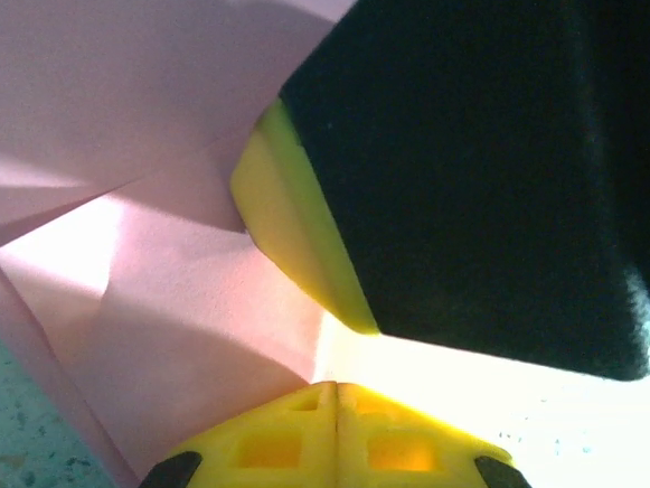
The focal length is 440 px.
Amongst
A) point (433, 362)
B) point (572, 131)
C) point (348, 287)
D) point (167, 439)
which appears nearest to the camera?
point (572, 131)

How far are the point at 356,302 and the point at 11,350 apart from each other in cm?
6.1

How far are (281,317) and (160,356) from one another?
2.5cm

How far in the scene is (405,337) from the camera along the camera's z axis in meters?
0.061

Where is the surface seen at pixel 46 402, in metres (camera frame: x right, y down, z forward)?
(-0.049, 0.028, 0.076)

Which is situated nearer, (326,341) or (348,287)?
(348,287)

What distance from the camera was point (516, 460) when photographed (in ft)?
0.370

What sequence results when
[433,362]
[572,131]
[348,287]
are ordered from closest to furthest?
[572,131] → [348,287] → [433,362]

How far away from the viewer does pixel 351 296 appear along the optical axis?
0.200 feet

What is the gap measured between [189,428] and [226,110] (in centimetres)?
6.4

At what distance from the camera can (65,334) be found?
7.8 cm

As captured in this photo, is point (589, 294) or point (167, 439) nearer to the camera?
point (589, 294)

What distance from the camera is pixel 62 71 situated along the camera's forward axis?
0.264 ft

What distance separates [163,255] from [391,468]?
0.057 metres

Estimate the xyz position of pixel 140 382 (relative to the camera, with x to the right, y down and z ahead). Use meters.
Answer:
(-0.035, 0.026, 0.082)

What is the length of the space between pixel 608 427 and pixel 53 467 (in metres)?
0.142

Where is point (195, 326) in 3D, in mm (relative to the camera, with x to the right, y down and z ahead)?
(-26, 16, 86)

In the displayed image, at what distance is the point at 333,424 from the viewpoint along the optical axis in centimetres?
7.2

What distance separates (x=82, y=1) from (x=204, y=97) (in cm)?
2.7

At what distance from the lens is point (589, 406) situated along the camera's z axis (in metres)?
0.123

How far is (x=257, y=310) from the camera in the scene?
9.1 centimetres

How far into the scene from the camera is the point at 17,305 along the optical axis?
7.6 cm

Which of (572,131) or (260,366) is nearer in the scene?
(572,131)
